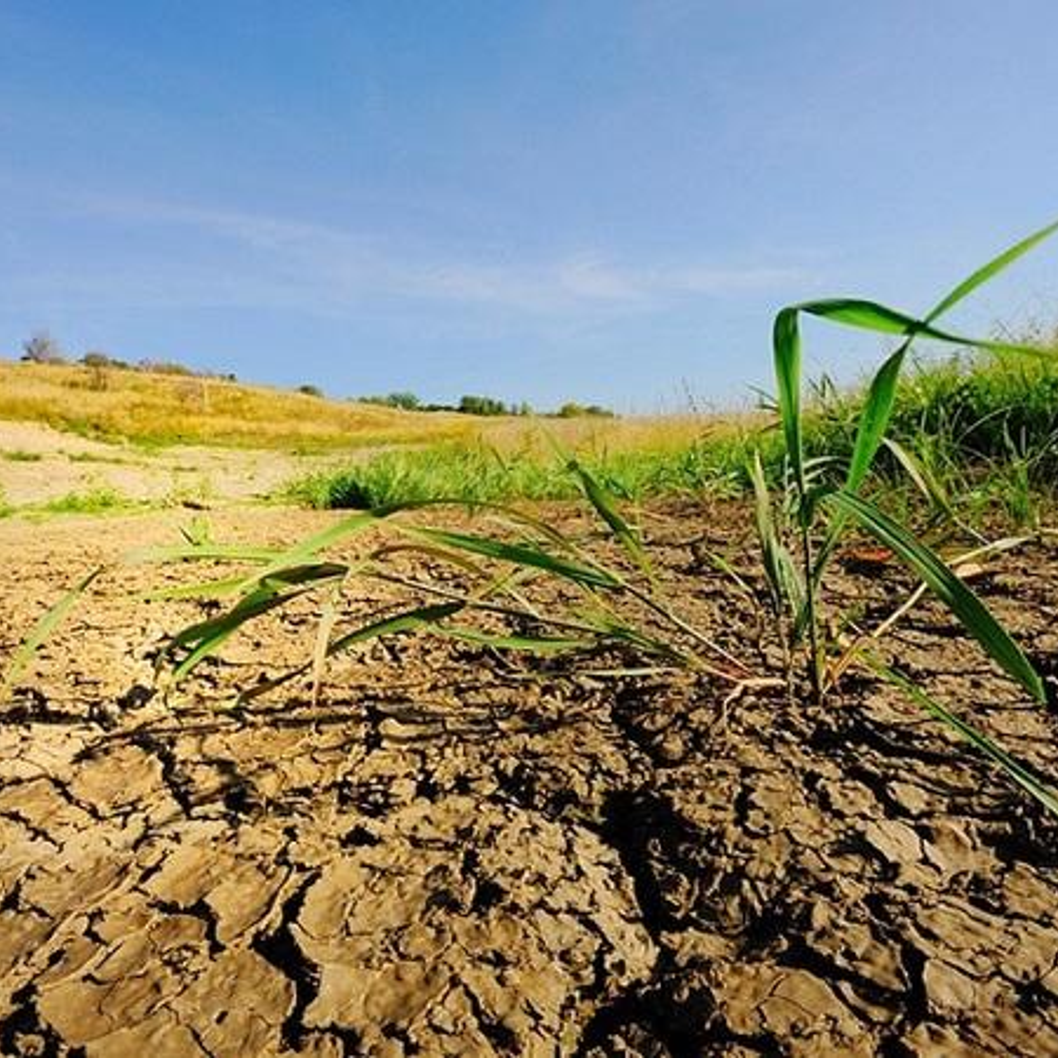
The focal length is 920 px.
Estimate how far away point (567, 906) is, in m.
0.392
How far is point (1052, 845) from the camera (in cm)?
39.0
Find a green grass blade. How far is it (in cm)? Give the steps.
Location: (896, 323)
Edge pixels: (784, 309), (1045, 353)
Apparent size = sqrt((1045 - 784)**2 + (353 - 309)**2) = 265 px
Physical size ~ 11.0 cm
Distance from the camera = focal length * physical size / apparent size = 920 * 11.0 / 265 = 38.2 cm
